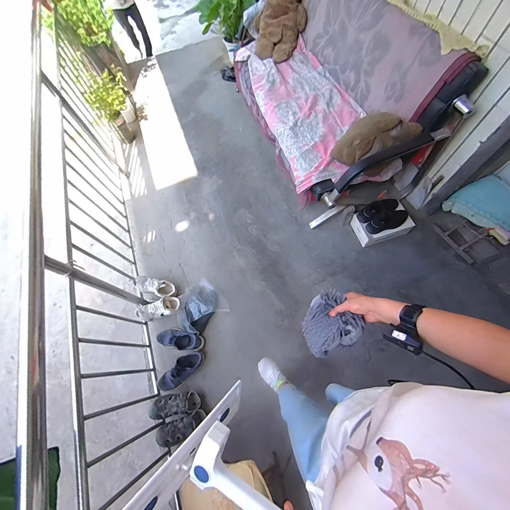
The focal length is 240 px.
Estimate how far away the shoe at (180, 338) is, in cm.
146.6
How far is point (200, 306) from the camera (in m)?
1.48
